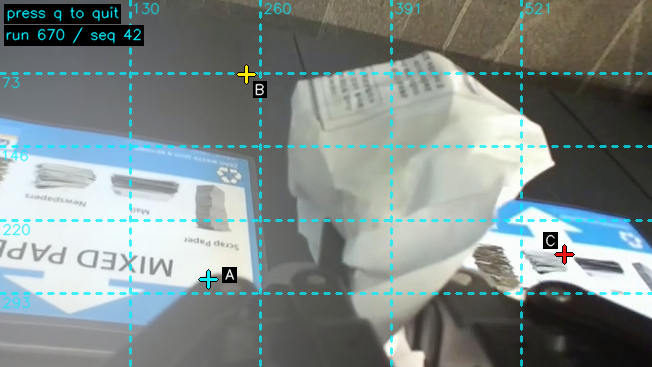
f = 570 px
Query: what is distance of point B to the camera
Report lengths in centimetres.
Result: Approximately 72.9 cm.
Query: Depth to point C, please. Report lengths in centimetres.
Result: Approximately 62.0 cm.
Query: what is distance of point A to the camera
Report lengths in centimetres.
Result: Approximately 12.0 cm.
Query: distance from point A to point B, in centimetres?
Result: Approximately 63.5 cm.
